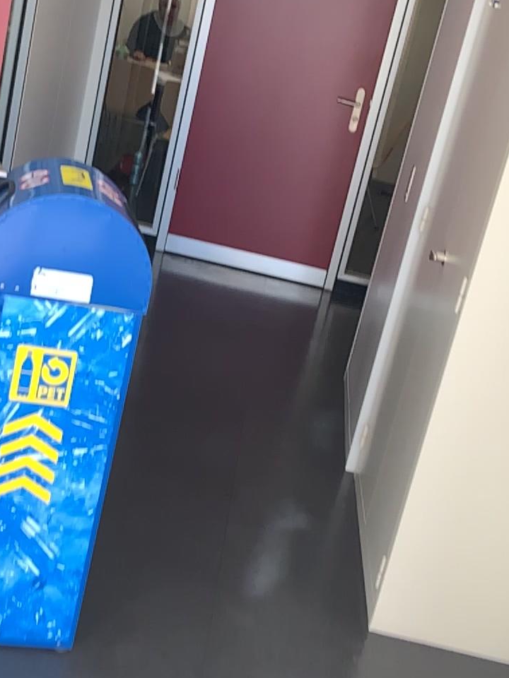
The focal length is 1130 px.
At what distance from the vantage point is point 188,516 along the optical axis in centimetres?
345

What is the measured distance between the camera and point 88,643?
8.94ft

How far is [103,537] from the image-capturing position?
10.6ft

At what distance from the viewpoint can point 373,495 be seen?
11.8 ft

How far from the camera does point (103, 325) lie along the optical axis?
242 centimetres

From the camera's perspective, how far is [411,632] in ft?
10.0

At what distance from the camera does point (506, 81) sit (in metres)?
2.82

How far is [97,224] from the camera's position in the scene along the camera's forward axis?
7.75 feet

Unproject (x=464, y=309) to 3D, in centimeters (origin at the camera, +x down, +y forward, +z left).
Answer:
(-7, 283, -52)

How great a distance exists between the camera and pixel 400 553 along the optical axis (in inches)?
119
